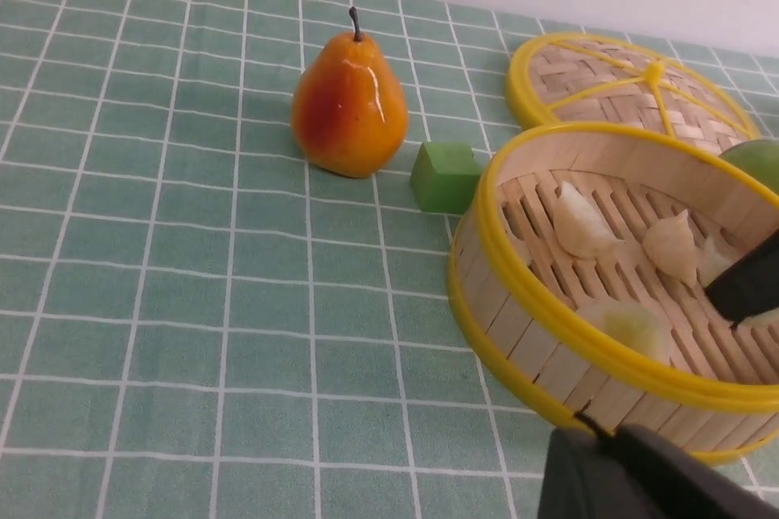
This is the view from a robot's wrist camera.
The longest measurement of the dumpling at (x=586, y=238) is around 0.043 metres.
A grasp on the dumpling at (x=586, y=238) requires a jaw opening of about 0.028 metres.
